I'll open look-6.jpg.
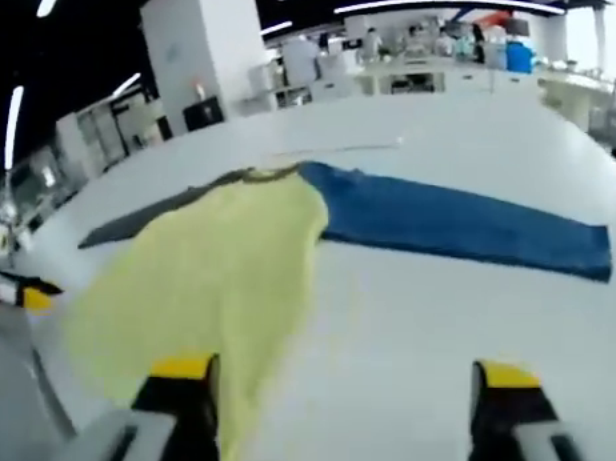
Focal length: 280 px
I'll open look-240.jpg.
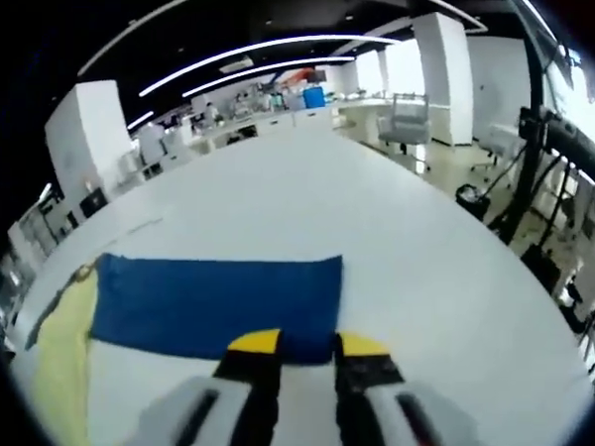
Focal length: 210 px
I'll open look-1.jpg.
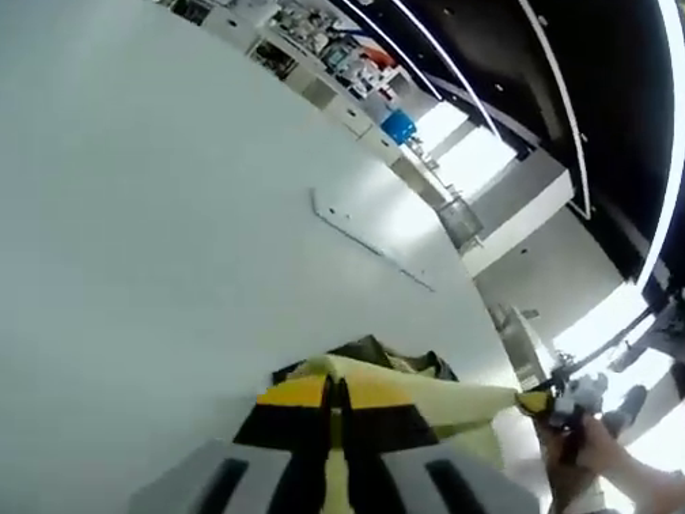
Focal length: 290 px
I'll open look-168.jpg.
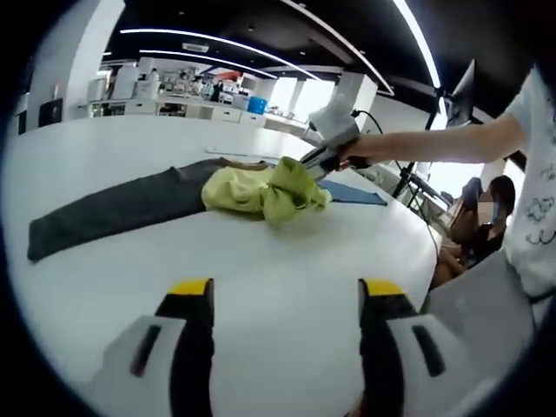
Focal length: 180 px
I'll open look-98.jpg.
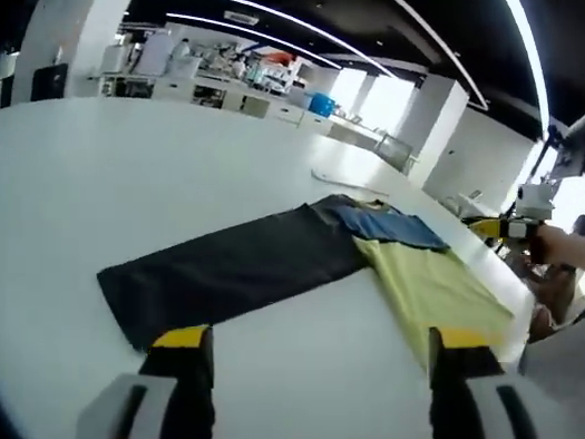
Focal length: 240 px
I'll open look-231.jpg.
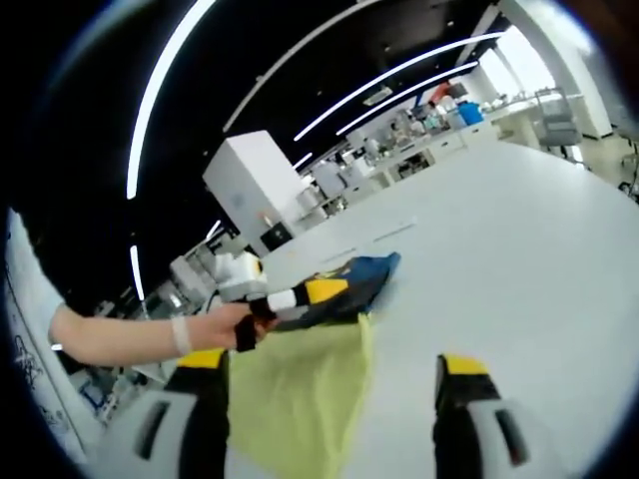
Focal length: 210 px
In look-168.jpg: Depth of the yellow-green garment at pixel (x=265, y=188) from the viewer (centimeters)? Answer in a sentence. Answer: In camera coordinates, the yellow-green garment at pixel (x=265, y=188) has a depth of 28.0 centimeters.
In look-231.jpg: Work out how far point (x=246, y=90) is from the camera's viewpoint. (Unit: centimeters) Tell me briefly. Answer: From the lens, point (x=246, y=90) is about 212.9 centimeters away.
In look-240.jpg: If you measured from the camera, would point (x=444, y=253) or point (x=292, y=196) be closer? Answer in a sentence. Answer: Comparing point (x=444, y=253) with point (x=292, y=196), the nearer to the camera is point (x=444, y=253).
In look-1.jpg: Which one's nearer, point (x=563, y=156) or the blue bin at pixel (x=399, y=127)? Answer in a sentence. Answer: For point (x=563, y=156) versus the blue bin at pixel (x=399, y=127), closer to the camera is the blue bin at pixel (x=399, y=127).
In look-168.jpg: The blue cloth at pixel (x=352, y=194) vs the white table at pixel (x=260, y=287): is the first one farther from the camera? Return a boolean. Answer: True
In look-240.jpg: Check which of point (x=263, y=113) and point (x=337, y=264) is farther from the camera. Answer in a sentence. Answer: Of point (x=263, y=113) and point (x=337, y=264), the more remote from the camera is point (x=263, y=113).
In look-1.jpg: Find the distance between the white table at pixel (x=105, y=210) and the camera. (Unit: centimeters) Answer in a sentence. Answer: Relative to the camera, the white table at pixel (x=105, y=210) sits at a depth of 13.6 centimeters.
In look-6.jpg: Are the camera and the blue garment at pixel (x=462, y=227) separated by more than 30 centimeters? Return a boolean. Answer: False
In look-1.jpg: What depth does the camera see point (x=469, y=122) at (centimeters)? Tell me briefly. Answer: Along the camera's viewing axis, point (x=469, y=122) is 573.6 centimeters out.
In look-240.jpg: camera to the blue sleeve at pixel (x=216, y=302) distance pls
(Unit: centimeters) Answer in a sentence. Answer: The estimated depth of the blue sleeve at pixel (x=216, y=302) from the camera is 16.7 centimeters.
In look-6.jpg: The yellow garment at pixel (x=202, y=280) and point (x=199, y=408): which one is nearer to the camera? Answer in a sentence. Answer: Comparing how far the yellow garment at pixel (x=202, y=280) and point (x=199, y=408) are from the camera, the nearer is point (x=199, y=408).
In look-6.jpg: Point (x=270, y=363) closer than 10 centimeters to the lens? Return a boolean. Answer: False
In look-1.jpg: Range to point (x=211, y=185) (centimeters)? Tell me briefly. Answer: In camera coordinates, point (x=211, y=185) has a depth of 23.3 centimeters.
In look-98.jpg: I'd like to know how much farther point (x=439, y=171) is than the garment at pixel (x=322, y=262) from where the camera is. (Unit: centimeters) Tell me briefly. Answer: Depth-wise, point (x=439, y=171) exceeds the garment at pixel (x=322, y=262) by 435.1 centimeters.
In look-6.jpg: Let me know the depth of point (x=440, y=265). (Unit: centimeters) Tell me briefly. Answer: The depth of point (x=440, y=265) is 22.2 centimeters.
